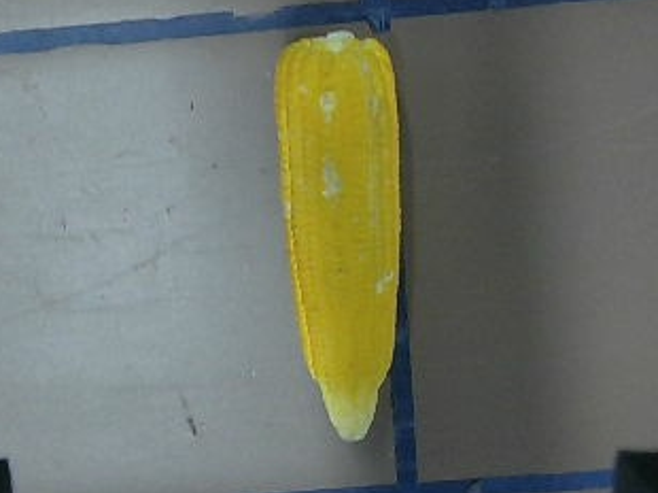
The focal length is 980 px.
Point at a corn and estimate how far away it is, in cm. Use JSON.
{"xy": [334, 81], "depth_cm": 38.9}
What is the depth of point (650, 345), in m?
0.46
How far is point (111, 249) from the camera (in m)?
0.46
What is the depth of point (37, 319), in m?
0.47
